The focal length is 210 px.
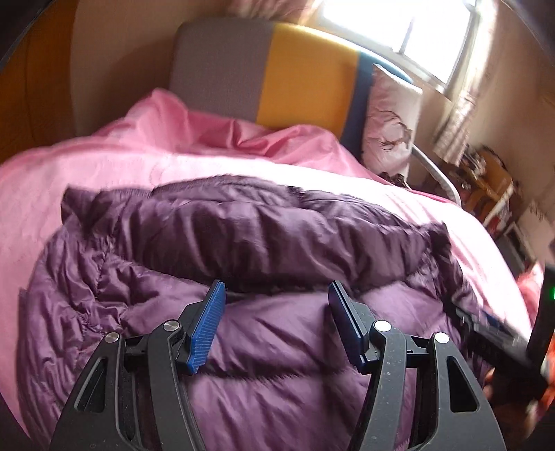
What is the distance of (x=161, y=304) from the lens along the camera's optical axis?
0.103 meters

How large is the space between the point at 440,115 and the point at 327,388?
1.894 meters

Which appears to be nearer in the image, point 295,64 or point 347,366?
point 347,366

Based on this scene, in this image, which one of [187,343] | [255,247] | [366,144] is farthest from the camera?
[366,144]

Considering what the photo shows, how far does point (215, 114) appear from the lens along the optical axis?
2.435 feet

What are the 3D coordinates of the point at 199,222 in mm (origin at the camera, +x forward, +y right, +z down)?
(135, -51, -6)

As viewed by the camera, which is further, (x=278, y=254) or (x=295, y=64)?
(x=295, y=64)

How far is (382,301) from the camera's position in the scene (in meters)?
0.133

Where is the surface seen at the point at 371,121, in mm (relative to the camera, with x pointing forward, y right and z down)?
(793, 419, -489)

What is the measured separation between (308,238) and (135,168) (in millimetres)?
280

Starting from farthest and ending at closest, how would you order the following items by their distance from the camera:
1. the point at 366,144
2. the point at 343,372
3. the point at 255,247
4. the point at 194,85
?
the point at 366,144
the point at 194,85
the point at 255,247
the point at 343,372

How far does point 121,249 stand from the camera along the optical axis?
12.1 centimetres

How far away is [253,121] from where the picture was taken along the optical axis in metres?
0.793

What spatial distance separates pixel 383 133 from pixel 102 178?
3.219 ft

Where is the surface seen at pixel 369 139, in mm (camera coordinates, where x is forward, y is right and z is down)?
(834, 412, -410)

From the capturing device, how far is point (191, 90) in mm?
664

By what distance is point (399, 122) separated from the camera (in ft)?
2.470

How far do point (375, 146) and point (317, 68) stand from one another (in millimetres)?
426

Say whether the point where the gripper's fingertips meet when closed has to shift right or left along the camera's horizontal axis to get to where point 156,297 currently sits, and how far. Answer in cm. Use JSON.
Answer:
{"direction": "left", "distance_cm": 7.0}

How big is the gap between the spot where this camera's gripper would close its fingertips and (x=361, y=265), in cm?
6.2

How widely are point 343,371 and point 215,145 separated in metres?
0.810

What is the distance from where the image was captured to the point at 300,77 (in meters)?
0.707

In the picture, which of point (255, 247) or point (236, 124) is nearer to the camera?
point (255, 247)

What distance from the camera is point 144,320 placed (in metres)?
0.093

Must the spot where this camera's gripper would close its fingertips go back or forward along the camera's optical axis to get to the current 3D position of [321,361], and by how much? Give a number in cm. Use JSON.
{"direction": "back", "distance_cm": 3.7}

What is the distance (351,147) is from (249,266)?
0.958 meters

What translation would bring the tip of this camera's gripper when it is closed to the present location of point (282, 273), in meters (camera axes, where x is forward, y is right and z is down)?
(0.001, 0.004, -0.009)
